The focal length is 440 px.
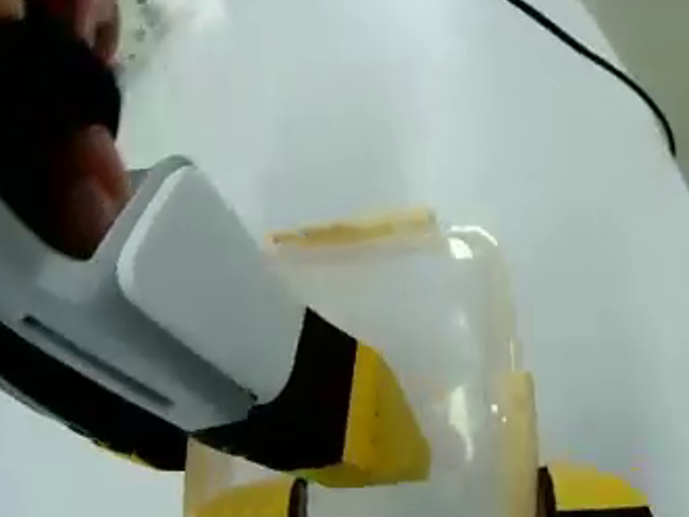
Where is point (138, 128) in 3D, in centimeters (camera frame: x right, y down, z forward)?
(-21.4, -13.2, 40.5)

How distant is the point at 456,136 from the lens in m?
0.261

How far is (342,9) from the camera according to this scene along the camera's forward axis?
0.381 m

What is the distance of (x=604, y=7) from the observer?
1.363 m

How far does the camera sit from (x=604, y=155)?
22.0cm

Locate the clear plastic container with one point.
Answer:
[419,397]

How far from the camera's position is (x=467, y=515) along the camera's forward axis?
0.537 feet

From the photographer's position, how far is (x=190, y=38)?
468 millimetres

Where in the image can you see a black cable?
[519,3]

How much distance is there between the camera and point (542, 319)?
7.61 inches

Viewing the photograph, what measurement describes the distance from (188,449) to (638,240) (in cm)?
22.6

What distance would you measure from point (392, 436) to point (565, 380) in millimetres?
126

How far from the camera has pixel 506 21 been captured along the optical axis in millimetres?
301

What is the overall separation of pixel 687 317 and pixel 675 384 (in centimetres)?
3.5

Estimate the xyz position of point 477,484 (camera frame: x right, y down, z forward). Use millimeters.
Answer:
(55, 99, 168)

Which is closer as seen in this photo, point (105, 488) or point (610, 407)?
point (610, 407)

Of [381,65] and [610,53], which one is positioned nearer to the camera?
[610,53]

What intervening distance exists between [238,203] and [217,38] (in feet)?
0.856

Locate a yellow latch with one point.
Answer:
(356, 226)

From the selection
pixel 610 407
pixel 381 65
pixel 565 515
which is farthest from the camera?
pixel 381 65
